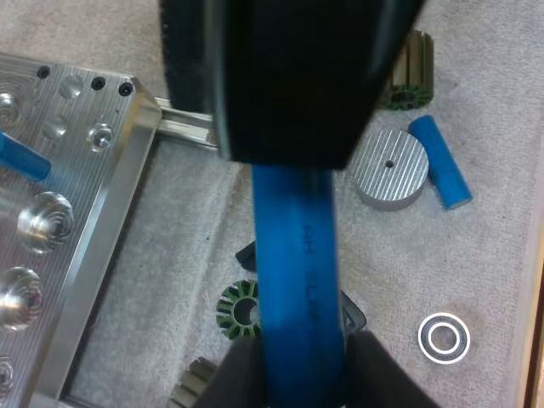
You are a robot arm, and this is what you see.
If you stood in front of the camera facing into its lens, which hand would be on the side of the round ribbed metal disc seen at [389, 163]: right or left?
Left.
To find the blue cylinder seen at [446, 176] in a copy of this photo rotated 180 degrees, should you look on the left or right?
Left.
